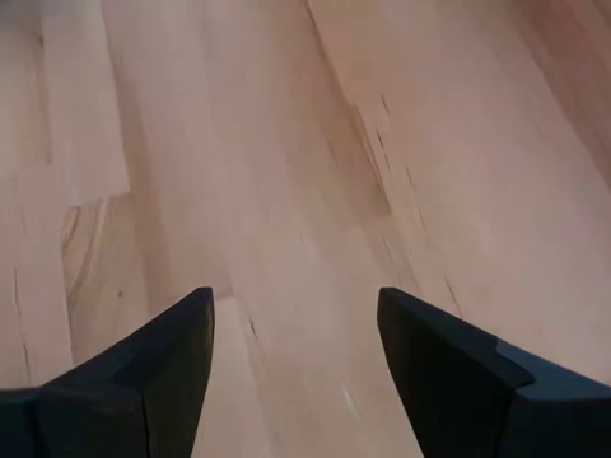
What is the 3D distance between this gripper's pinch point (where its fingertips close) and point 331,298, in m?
0.11

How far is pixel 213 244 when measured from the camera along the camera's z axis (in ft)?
0.74

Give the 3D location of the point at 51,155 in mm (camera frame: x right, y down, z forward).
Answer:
(-161, -47, 245)

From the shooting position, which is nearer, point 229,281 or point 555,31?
point 229,281

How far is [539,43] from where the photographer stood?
263mm

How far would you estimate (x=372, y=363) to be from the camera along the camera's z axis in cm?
20.7

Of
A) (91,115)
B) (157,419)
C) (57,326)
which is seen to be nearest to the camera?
(157,419)

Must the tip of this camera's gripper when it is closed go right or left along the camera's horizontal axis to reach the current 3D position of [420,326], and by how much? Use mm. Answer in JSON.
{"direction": "right", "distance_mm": 24}

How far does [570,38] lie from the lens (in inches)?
10.40

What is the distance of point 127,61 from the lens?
0.27 meters

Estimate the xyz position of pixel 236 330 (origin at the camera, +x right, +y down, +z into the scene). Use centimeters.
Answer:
(-3.6, 5.3, 21.2)

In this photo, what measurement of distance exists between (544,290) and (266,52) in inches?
8.27

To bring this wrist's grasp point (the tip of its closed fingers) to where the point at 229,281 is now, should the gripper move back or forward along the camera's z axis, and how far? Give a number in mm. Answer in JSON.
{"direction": "forward", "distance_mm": 110}

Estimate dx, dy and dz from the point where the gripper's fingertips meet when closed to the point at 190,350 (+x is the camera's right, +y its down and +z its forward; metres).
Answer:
(-0.021, 0.004, -0.032)

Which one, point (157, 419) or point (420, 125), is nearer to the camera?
point (157, 419)

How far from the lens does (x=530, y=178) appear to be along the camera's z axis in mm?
237

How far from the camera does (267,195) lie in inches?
9.24

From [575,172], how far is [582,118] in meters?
0.03

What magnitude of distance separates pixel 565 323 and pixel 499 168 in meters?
0.09

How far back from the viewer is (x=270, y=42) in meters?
0.27

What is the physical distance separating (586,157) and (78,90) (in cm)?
30.9

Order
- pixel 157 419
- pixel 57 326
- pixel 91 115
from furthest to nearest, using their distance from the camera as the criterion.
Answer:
pixel 91 115, pixel 57 326, pixel 157 419

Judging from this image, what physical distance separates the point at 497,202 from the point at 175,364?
0.21 metres

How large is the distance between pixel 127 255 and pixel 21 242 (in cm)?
6.8

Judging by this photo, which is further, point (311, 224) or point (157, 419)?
point (311, 224)

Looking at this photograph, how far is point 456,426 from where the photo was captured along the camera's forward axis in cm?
7.5

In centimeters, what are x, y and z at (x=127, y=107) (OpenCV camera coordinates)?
(-11.5, -7.9, 25.5)
